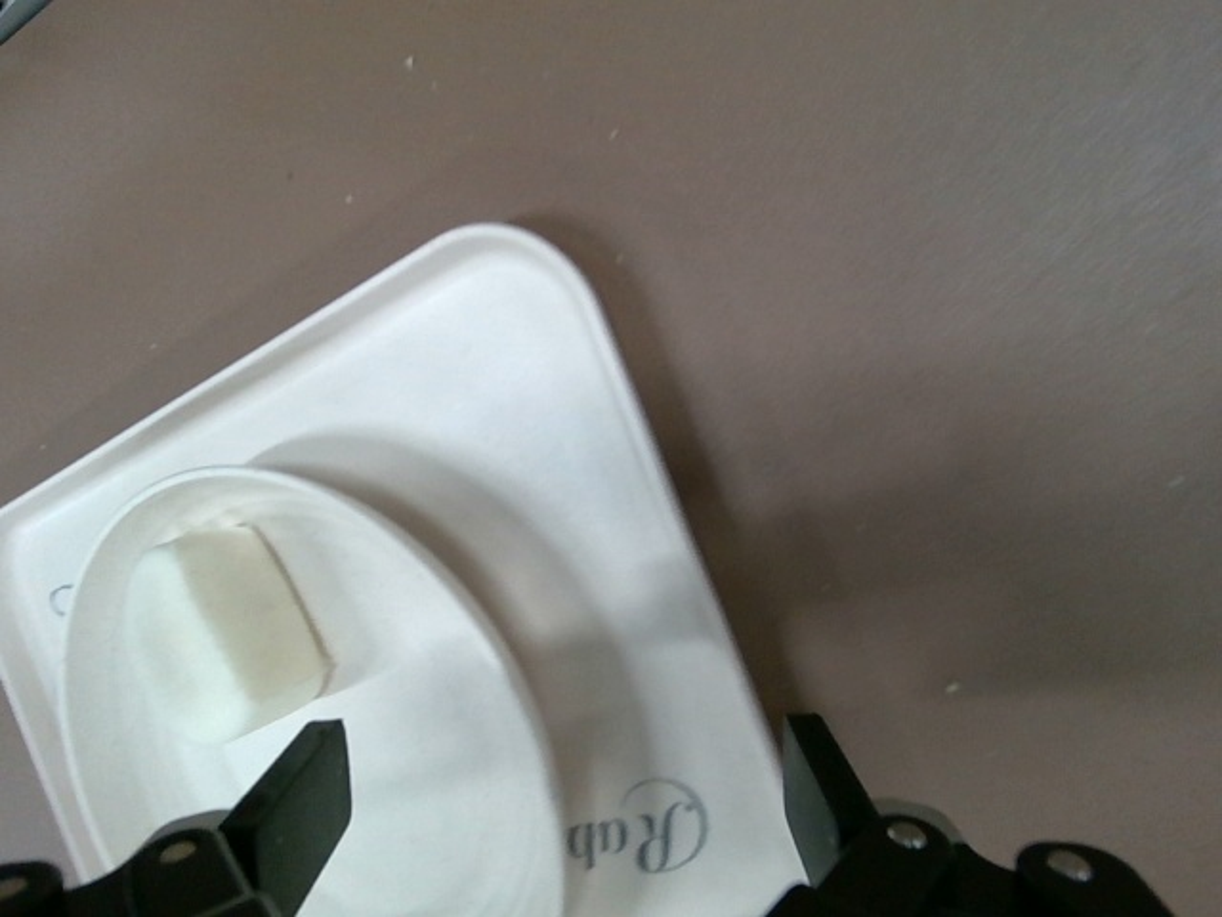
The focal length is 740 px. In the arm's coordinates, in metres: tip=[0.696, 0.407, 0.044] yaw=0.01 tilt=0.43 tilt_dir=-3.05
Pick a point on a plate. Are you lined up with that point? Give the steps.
Plate: at (455, 830)
Going straight down, the gripper lands at: (636, 660)
Gap right in the picture ≈ -0.062 m
Gap up in the picture ≈ -0.066 m
Picture right, in the arm's axes = (cos(yaw), sin(yaw)) = (cos(0.01), sin(0.01)) = (1.000, 0.010)
Picture up, in the arm's axes = (-sin(yaw), cos(yaw)) = (-0.010, 1.000)
Move = gap right × picture right + gap up × picture up = -0.062 × (1.000, 0.010) + (-0.066) × (-0.010, 1.000) = (-0.061, -0.067) m
Target = tip + move = (0.696, 0.407) + (-0.061, -0.067) = (0.635, 0.340) m
Length of the move = √((-0.061)² + (-0.067)²) = 0.091 m
Lined up (within 0.02 m)? 0.091 ≥ 0.02, so no
